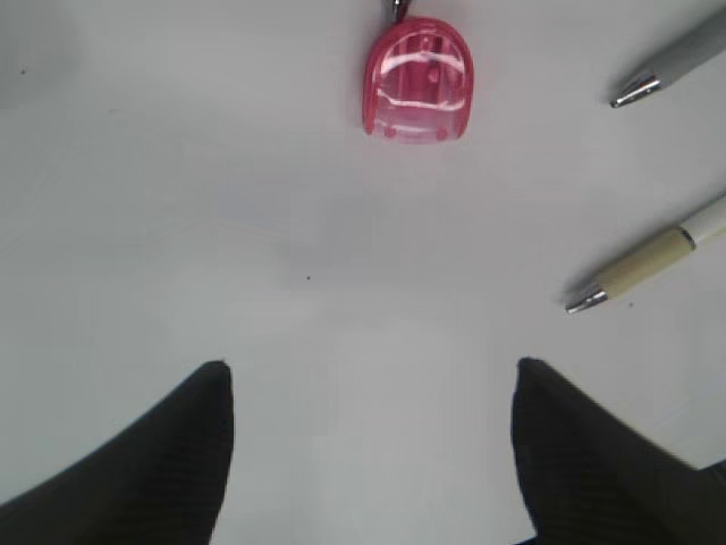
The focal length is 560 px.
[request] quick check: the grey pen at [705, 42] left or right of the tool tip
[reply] Right.
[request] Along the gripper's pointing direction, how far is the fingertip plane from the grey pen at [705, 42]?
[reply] 0.107 meters.
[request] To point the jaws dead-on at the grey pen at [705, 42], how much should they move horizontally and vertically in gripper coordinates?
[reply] Right: 0.115 meters, then up: 0.071 meters.
